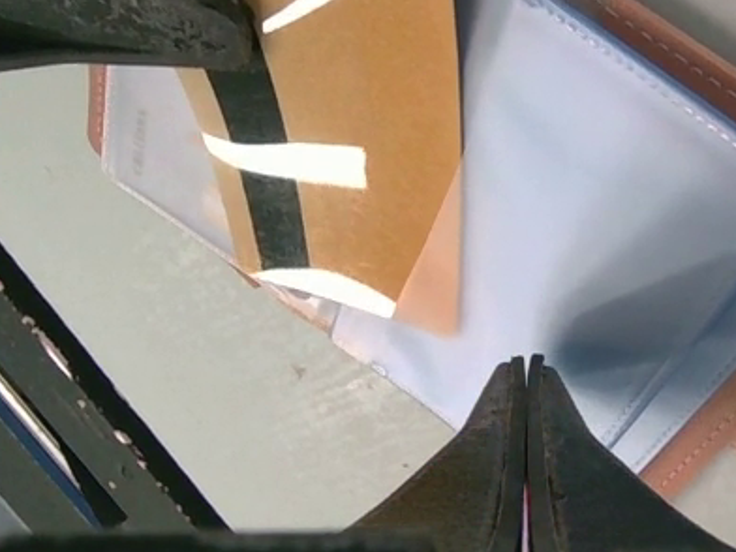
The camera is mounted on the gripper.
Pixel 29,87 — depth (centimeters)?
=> Pixel 29,87 has a depth from the camera of 22 centimeters.
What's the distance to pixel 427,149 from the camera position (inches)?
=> From the viewpoint of this photo, pixel 427,149 is 6 inches away.
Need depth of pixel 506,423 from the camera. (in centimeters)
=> Pixel 506,423 appears at a camera distance of 11 centimeters.
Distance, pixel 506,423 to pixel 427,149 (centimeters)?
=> The vector from pixel 506,423 to pixel 427,149 has a length of 5 centimeters.
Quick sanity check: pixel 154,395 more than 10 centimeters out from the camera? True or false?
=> true
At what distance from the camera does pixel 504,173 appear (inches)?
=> Pixel 504,173 sits 5 inches from the camera.
